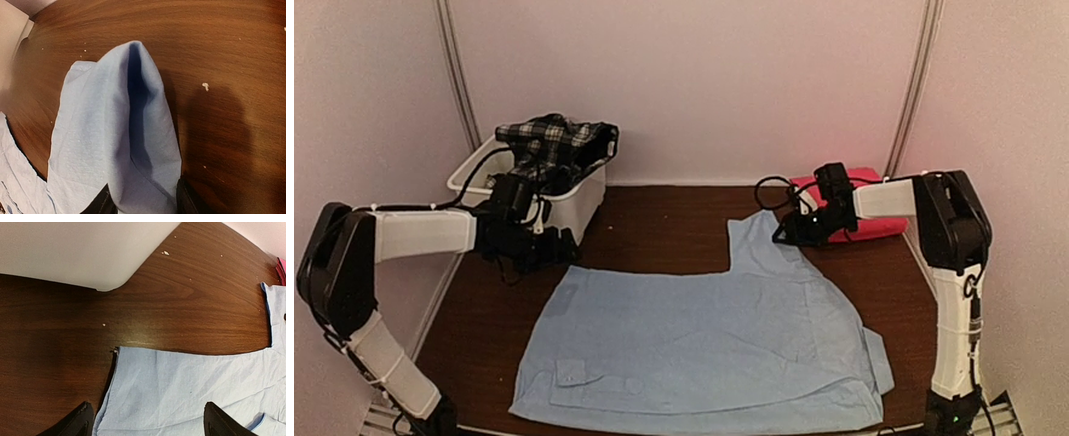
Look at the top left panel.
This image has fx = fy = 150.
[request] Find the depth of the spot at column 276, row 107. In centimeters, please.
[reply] 7.3
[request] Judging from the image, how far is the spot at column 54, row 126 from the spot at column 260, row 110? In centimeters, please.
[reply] 19.7
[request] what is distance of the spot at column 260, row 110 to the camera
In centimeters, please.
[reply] 7.9
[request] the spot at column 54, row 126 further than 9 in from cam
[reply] no
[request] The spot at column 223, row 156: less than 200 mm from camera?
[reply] yes
